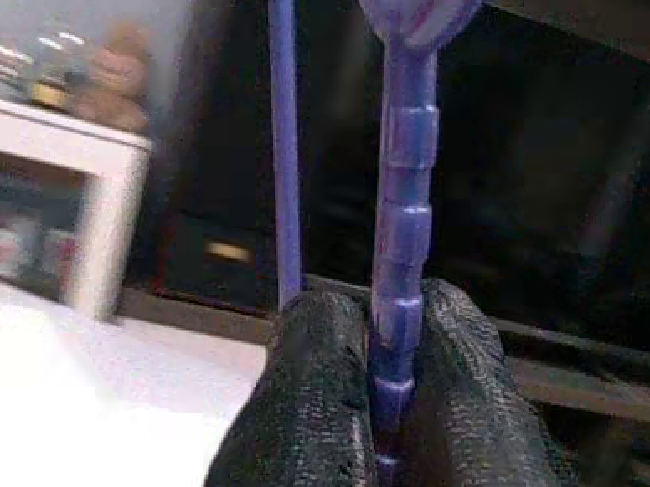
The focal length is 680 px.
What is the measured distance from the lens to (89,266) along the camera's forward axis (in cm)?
117.5

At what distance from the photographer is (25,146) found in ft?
3.63

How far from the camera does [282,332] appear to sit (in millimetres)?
81

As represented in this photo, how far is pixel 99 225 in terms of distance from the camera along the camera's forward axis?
116.6 cm

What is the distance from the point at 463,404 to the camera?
0.223 feet

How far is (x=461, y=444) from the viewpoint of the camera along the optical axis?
2.51 inches

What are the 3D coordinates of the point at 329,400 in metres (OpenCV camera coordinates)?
(0.000, 0.016, 0.067)

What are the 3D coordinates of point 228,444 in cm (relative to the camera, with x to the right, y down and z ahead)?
(-0.9, 2.0, 6.6)

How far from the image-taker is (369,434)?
67 millimetres

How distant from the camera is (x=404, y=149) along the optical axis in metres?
0.07

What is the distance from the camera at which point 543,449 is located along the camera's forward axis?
0.07 metres
